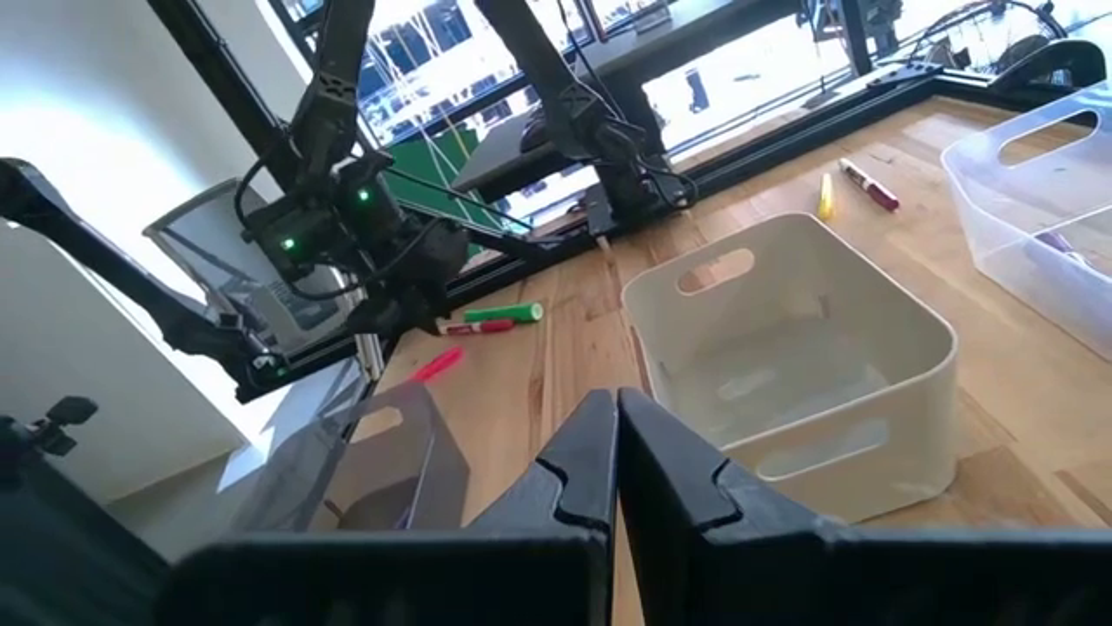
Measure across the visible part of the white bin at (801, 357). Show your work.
Physical size ≈ 21.6 cm
Edge pixels: (672, 259), (950, 479)
Size in the image = sqrt((950 - 672)^2 + (479 - 259)^2) = 355 px
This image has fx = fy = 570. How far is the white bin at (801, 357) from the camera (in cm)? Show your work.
Distance = focal length * physical size / size in the image = 570 * 21.6 / 355 = 34.7 cm
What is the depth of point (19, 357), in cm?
263.9
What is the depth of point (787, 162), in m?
0.670
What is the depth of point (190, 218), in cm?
206.4
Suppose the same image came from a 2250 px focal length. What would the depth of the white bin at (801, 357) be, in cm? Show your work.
Distance = focal length * physical size / size in the image = 2250 * 21.6 / 355 = 136.9 cm
